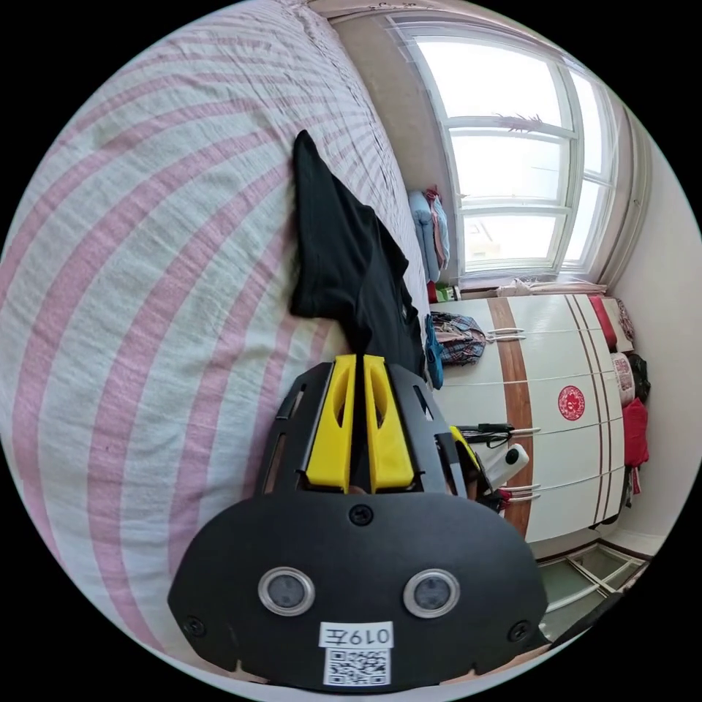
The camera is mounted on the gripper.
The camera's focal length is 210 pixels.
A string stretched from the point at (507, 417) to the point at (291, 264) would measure 278.0 cm.
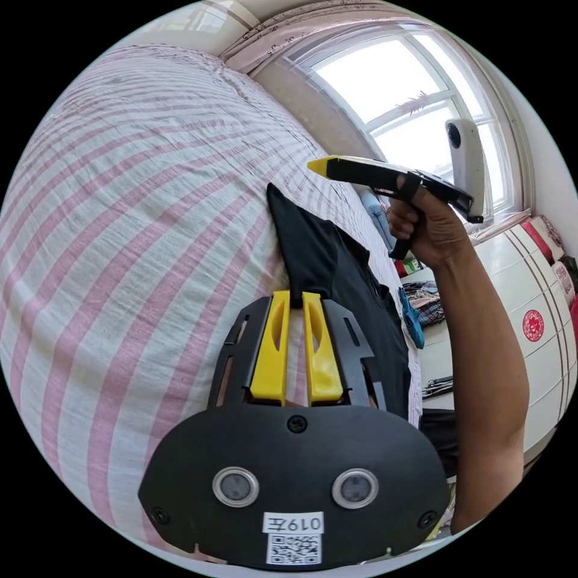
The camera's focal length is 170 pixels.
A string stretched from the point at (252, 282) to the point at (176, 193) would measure 15.7 cm.
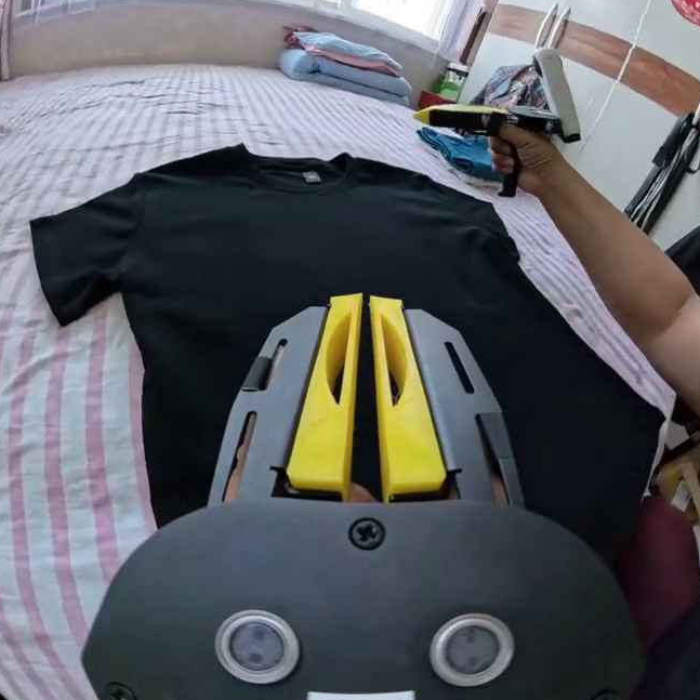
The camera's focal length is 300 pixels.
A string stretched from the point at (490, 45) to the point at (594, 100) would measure 118.5 cm.
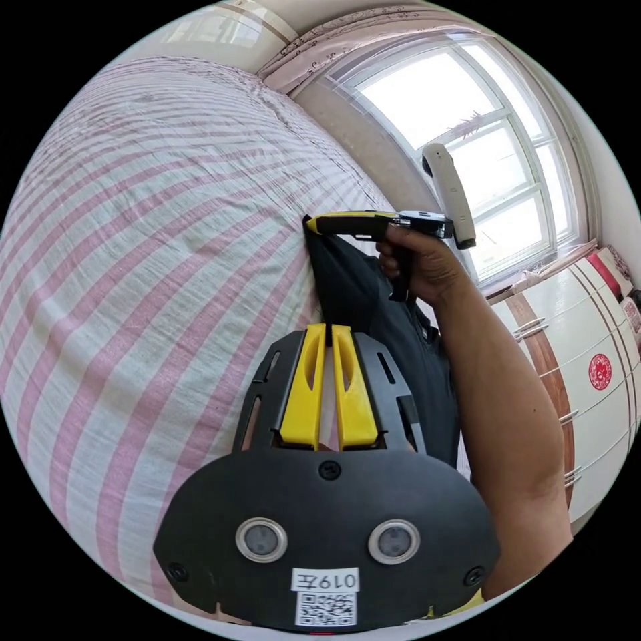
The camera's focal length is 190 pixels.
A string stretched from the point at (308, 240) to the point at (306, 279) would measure 10.0 cm.
